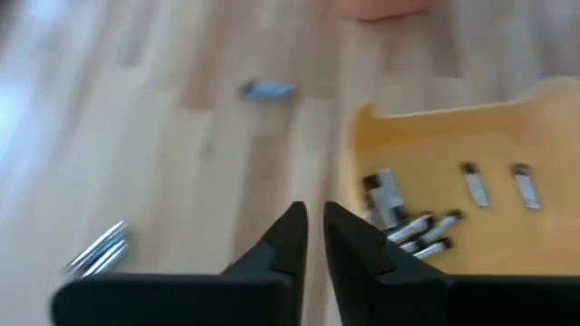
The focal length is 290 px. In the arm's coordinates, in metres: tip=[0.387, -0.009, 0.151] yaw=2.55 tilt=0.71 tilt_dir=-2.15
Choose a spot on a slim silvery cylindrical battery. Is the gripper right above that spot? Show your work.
Slim silvery cylindrical battery: at (113, 234)
Where the gripper would land: (306, 251)
Offset right in the picture ≈ -0.172 m
Offset up in the picture ≈ 0.014 m
Picture right, in the arm's axes = (cos(yaw), sin(yaw)) = (cos(2.55), sin(2.55)) = (-0.830, 0.558)
Picture up, in the arm's axes = (-sin(yaw), cos(yaw)) = (-0.558, -0.830)
Move = offset right × picture right + offset up × picture up = -0.172 × (-0.830, 0.558) + 0.014 × (-0.558, -0.830) = (0.135, -0.108) m
New position = tip + move = (0.387, -0.009) + (0.135, -0.108) = (0.522, -0.117) m
Length of the move = √(0.135² + (-0.108)²) = 0.173 m
Lined up (within 0.02 m)? 0.173 ≥ 0.02, so no
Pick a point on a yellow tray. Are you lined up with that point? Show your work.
Yellow tray: at (514, 240)
Where the gripper would land: (306, 251)
Offset right in the picture ≈ 0.191 m
Offset up in the picture ≈ 0.009 m
Picture right, in the arm's axes = (cos(yaw), sin(yaw)) = (cos(2.55), sin(2.55)) = (-0.830, 0.558)
Picture up, in the arm's axes = (-sin(yaw), cos(yaw)) = (-0.558, -0.830)
Move = offset right × picture right + offset up × picture up = 0.191 × (-0.830, 0.558) + 0.009 × (-0.558, -0.830) = (-0.164, 0.099) m
New position = tip + move = (0.387, -0.009) + (-0.164, 0.099) = (0.223, 0.090) m
Length of the move = √((-0.164)² + 0.099²) = 0.192 m
Lined up (within 0.02 m)? 0.192 ≥ 0.02, so no
